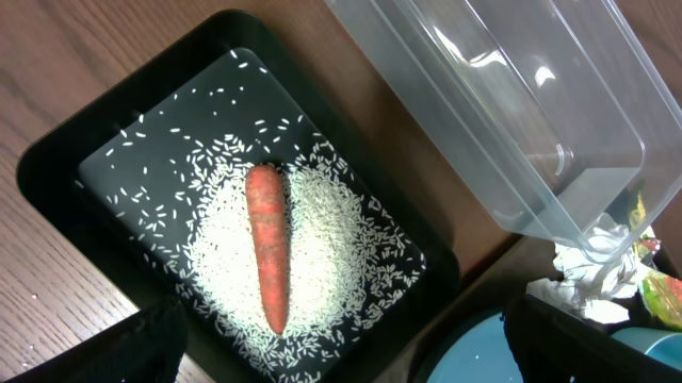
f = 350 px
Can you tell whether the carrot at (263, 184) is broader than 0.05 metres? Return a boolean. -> false
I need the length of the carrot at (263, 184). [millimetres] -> 131
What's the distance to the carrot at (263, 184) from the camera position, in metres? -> 0.253
